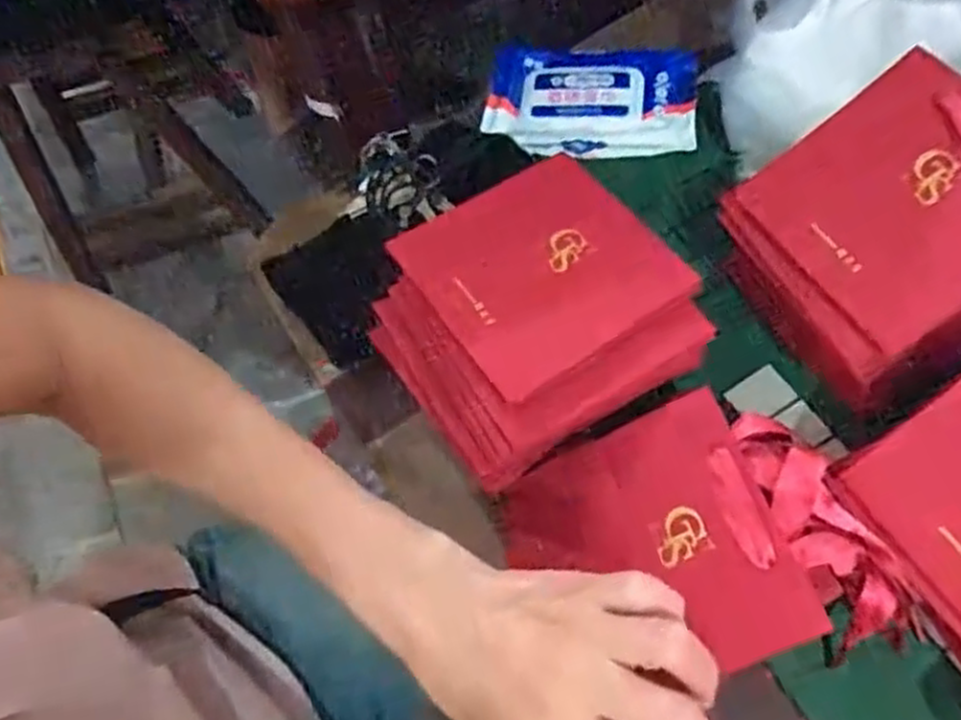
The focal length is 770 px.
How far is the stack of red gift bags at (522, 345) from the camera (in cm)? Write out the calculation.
Edges: (408, 390), (658, 236)
True size ≈ 18.3 cm
Size in the image = √((658 − 408)² + (390 − 236)²) = 294 px
Distance from the camera = focal length × true size / size in the image = 770 × 18.3 / 294 = 47.9 cm
